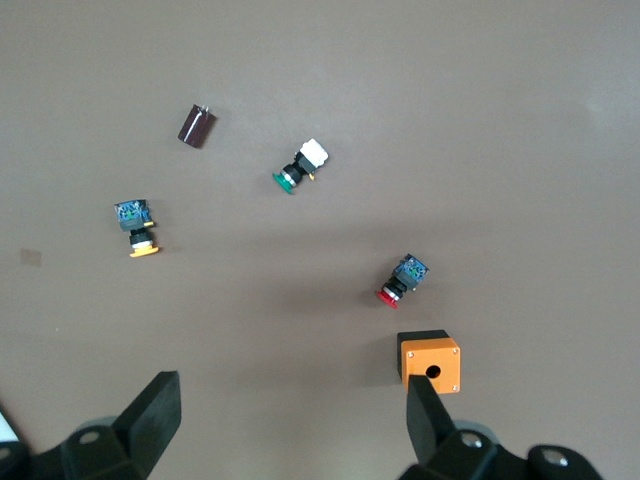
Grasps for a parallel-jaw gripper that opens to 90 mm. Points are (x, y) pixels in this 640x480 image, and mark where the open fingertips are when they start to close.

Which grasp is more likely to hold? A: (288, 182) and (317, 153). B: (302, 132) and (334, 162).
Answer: B

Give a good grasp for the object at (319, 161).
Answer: [[287, 153], [317, 183]]

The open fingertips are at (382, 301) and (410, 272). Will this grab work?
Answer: No

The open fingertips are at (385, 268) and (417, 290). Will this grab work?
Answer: Yes

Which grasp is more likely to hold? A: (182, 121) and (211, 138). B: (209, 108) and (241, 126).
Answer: A

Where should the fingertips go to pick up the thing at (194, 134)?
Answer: [[182, 117], [214, 136]]

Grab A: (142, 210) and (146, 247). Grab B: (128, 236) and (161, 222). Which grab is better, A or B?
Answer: B

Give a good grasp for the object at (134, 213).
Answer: [[124, 232], [161, 219]]

